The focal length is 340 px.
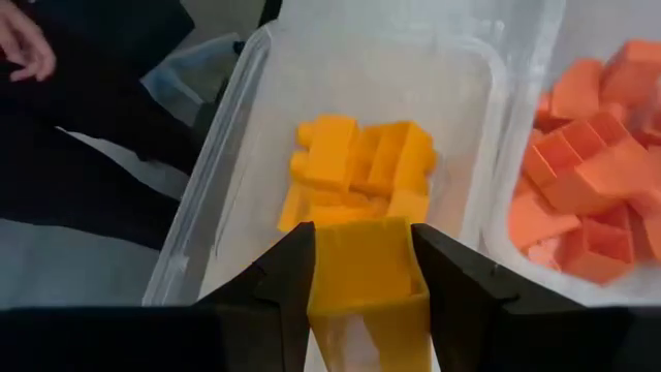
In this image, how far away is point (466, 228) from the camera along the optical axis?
1.067ft

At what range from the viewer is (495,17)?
0.381m

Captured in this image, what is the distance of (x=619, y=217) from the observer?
0.824ft

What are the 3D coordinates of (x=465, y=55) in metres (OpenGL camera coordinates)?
(0.154, 0.149, -0.376)

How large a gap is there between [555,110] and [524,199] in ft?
0.359

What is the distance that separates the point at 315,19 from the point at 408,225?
1.336 ft

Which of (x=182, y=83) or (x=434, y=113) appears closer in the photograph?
(x=434, y=113)

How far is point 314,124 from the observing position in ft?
1.160

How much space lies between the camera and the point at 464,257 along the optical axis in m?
0.078

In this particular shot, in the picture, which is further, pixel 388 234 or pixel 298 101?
pixel 298 101

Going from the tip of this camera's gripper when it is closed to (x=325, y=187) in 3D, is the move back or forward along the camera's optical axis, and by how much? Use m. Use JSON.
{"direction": "forward", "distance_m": 0.204}

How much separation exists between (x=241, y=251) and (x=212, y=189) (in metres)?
0.085

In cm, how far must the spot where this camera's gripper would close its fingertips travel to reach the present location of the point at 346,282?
1.8

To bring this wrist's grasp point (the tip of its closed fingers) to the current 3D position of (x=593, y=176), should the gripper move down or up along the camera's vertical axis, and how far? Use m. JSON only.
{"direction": "up", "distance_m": 0.026}

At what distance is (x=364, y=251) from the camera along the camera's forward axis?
9.9cm

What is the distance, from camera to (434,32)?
0.392 m

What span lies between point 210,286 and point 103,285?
125.3 cm

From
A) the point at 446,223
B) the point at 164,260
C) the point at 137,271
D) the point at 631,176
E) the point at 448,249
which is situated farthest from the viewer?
the point at 137,271

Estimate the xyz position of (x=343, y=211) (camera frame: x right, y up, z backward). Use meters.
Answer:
(0.013, -0.023, -0.315)

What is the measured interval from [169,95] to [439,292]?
1.551m

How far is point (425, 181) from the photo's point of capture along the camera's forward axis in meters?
0.312

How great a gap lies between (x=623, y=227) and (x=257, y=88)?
391 millimetres

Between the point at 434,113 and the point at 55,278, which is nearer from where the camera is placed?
the point at 434,113

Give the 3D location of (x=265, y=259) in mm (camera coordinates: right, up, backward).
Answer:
(-15, -17, -78)

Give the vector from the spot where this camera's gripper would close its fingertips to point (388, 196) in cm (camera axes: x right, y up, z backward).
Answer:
(4.2, 1.0, -18.7)

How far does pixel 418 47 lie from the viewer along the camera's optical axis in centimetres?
39.1

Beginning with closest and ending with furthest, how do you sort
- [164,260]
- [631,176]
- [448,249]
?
[448,249] → [631,176] → [164,260]
